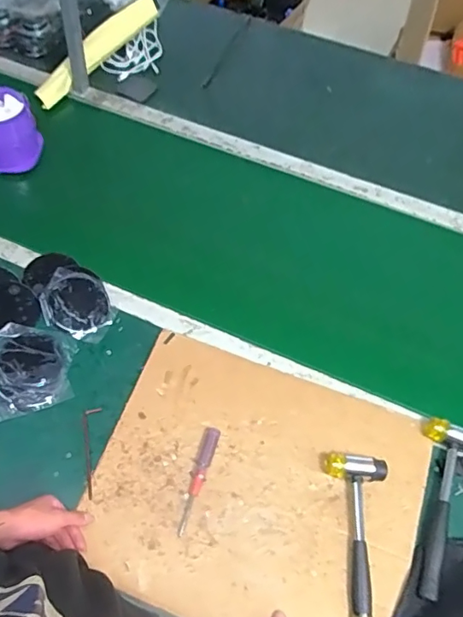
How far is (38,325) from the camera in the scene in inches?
32.79

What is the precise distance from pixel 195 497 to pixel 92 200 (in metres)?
0.876

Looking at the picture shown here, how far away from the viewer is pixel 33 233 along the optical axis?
53.38 inches

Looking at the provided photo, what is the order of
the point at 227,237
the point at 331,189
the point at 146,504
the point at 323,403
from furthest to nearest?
the point at 227,237 → the point at 331,189 → the point at 323,403 → the point at 146,504

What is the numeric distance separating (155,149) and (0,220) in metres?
0.481

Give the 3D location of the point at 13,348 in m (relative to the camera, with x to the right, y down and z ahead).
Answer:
(-0.358, 0.067, 0.790)

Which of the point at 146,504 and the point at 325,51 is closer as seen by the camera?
the point at 146,504

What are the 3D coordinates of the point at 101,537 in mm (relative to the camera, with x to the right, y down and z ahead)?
(-182, 321, 659)

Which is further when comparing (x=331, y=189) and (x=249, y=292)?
(x=249, y=292)

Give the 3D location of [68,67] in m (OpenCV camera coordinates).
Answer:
(-0.363, -0.521, 1.143)

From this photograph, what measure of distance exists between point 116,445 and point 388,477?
40.5 cm

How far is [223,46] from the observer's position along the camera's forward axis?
4.290ft

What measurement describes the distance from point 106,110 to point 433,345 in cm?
83.9

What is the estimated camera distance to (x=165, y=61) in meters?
1.247

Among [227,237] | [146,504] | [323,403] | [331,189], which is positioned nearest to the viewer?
[146,504]

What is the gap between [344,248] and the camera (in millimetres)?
1166

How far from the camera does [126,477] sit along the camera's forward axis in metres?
0.710

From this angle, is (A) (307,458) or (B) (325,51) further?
(B) (325,51)

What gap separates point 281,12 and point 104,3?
3.951 ft

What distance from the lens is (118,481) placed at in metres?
0.704

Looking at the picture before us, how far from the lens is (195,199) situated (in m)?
1.256

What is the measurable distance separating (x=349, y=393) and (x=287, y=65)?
86.0 centimetres

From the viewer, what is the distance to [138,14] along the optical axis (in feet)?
4.096
